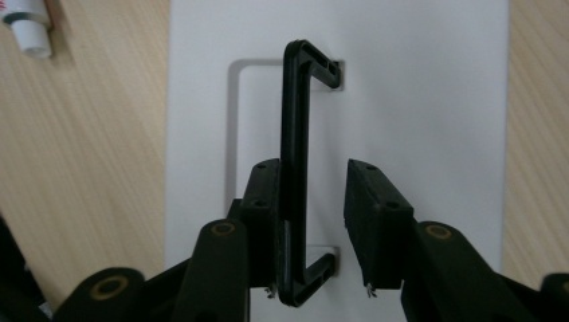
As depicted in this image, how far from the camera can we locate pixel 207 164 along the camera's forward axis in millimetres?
179

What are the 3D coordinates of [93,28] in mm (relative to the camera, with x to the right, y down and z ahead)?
(-118, -82, 179)

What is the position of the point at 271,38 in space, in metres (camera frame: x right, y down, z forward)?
(-0.007, -0.074, 0.176)

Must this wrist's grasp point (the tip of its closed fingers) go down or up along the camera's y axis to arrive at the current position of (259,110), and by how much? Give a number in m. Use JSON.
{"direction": "up", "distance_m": 0.037}

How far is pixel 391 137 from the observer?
0.575ft

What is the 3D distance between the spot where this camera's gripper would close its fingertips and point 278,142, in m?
0.068

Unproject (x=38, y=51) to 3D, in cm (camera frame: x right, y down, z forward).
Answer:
(-14.3, -6.4, 16.9)

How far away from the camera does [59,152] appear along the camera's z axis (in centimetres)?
18.2

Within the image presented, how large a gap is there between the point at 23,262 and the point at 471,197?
0.284 meters

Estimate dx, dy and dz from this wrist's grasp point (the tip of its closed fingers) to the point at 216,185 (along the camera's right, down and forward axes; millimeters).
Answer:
(-50, 9, 66)

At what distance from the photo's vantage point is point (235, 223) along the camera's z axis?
0.237ft

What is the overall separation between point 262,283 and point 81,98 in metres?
0.175

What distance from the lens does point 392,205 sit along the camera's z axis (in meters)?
0.075

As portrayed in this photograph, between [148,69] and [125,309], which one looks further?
[148,69]

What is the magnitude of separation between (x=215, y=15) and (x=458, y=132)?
163 mm

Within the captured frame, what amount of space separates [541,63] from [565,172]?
66 millimetres

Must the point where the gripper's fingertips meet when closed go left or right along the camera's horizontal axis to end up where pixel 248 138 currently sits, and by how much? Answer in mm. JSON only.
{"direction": "left", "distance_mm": 30}

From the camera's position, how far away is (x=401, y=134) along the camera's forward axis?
175 mm

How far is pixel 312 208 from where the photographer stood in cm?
17.8

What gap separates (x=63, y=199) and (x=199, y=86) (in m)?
0.111

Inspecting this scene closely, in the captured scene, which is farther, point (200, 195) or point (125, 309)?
point (200, 195)

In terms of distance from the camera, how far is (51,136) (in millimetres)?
182

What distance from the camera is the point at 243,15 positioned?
176mm

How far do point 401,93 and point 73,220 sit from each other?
0.218m
